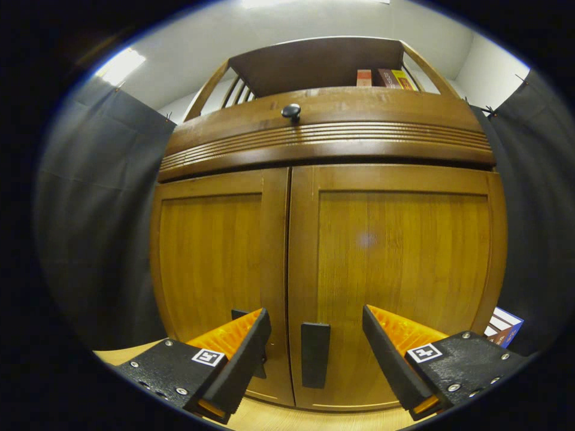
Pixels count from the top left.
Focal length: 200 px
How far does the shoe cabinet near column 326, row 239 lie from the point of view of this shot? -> 0.206 metres
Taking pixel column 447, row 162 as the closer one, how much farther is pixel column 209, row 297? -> 0.082 metres
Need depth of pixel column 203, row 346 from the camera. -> 0.079 metres
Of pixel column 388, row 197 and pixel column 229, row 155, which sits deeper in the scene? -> pixel column 229, row 155
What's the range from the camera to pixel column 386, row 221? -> 0.185 metres
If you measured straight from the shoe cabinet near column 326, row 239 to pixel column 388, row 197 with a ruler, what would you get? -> 0.087 metres
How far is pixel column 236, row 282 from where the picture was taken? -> 0.241 metres
